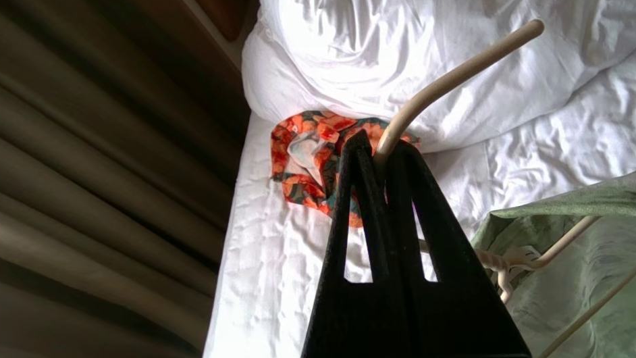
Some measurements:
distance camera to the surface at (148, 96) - 1.8 metres.
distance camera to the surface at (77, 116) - 1.6 metres.
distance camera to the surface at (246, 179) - 1.2 metres.
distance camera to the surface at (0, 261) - 1.4 metres.
